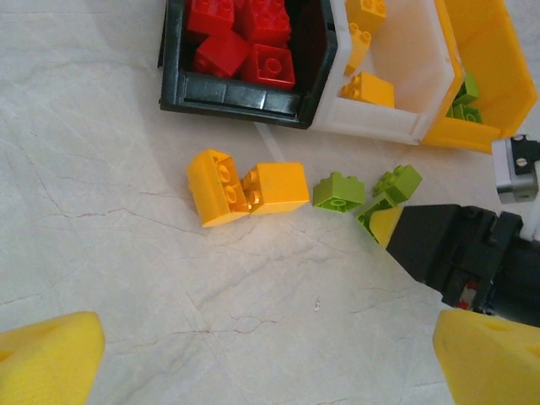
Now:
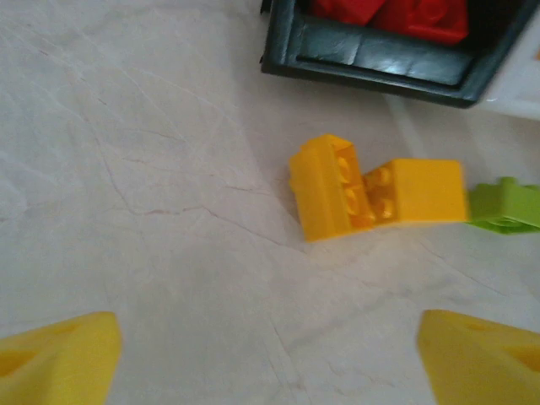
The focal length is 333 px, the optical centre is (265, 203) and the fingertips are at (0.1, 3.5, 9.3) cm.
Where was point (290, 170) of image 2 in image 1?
[187, 177]
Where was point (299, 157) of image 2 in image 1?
[192, 167]
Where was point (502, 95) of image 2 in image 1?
[324, 119]
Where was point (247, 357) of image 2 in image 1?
[167, 315]
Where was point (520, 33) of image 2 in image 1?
[326, 81]
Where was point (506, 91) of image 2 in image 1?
[326, 117]
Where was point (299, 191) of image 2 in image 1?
[195, 191]
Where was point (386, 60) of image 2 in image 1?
[246, 99]
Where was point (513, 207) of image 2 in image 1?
[339, 191]
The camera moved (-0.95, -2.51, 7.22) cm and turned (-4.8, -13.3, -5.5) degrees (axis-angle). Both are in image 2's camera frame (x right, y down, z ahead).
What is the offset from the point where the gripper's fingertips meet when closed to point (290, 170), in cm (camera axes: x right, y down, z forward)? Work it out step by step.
Match in image 1: (187, 177)
Lens distortion: small
Without the rotation = (187, 177) rotated by (4.8, 13.3, 5.5) degrees = (269, 146)
Disparity in y = 146 − 170 = -24 px
Pixels from centre = 146 − 203 = -57 px
Depth = (focal length × move down − pixels from centre × move ahead) / disparity = (333 × (-2.51) − (-57) × 7.22) / (-24) = (-835.83 − (-411.54)) / (-24) = -424.29 / (-24) = 17.7 cm
Right of the camera = (x − centre x) × depth / focal length = (290 − 265) × 17.7 / 333 = 1.3 cm
Down from the camera = (y − centre y) × depth / focal length = (170 − 203) × 17.7 / 333 = -1.8 cm
Offset = (right, down, depth) − fingertips = (1.3, -1.8, 17.7) − (0.1, 3.5, 9.3) = (1.2, -5.3, 8.4) cm
Between the fingers? no
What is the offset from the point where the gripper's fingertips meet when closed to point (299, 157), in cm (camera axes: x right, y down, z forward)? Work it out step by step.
Match in image 1: (192, 167)
Lens distortion: small
Without the rotation = (192, 167) rotated by (4.8, 13.3, 5.5) degrees = (275, 136)
Disparity in x = 275 − 299 = -24 px
Pixels from centre = 275 − 265 = 10 px
Depth = (focal length × move right − pixels from centre × move ahead) / disparity = (333 × (-0.95) − 10 × 7.22) / (-24) = (-316.35 − 72.2) / (-24) = -388.55 / (-24) = 16.2 cm
Right of the camera = (x − centre x) × depth / focal length = (299 − 265) × 16.2 / 333 = 1.7 cm
Down from the camera = (y − centre y) × depth / focal length = (157 − 203) × 16.2 / 333 = -2.2 cm
Offset = (right, down, depth) − fingertips = (1.7, -2.2, 16.2) − (0.1, 3.5, 9.3) = (1.6, -5.7, 6.9) cm
Between the fingers? no
